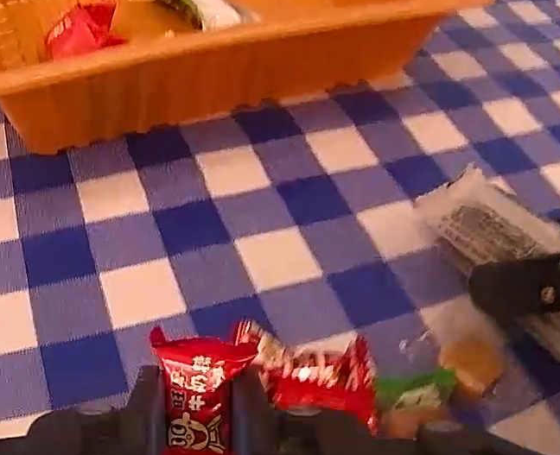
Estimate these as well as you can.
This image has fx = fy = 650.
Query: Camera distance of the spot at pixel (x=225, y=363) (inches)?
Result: 5.7
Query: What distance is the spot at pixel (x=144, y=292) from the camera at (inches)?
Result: 9.6
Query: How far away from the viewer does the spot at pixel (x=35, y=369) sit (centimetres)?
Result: 21.3
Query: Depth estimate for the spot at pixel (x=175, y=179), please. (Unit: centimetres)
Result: 28.7
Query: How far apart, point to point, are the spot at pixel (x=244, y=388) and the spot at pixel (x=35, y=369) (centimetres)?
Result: 11.7
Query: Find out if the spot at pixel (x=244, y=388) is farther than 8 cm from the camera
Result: Yes
